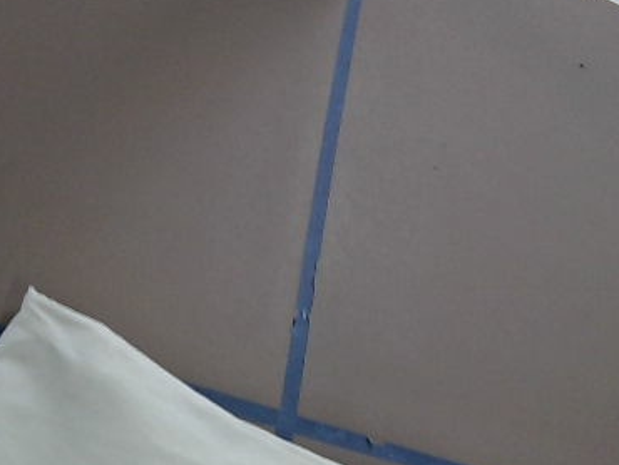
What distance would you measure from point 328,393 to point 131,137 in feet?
0.594

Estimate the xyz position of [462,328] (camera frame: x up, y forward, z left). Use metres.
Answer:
(-0.058, 0.477, -0.091)

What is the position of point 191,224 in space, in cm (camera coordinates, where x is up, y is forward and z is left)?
(0.4, 43.2, 6.6)

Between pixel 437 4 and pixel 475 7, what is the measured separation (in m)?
0.033

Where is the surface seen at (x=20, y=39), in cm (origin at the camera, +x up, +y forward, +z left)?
(11.0, 43.4, 16.3)

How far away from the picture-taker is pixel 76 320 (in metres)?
0.374

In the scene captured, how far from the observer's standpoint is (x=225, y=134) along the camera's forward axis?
46.3 centimetres

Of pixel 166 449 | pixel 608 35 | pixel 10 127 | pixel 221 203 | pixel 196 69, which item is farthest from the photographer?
pixel 608 35

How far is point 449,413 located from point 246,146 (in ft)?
0.640

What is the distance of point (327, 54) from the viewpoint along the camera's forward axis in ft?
1.702

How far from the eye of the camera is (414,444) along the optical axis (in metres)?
0.433

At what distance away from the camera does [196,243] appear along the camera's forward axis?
1.404ft

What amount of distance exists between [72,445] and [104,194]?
137 mm

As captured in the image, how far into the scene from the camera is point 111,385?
14.57 inches

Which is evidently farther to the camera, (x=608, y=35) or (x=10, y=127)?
(x=608, y=35)

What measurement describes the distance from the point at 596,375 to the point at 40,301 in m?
0.342

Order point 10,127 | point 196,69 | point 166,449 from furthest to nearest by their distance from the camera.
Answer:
1. point 196,69
2. point 10,127
3. point 166,449

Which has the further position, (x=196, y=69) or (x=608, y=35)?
(x=608, y=35)

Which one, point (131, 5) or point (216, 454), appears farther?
point (131, 5)

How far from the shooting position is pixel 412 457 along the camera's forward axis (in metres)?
0.429

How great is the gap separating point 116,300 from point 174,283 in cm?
3.4

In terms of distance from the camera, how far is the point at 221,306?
41.9cm

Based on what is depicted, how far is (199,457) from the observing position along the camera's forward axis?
0.375m
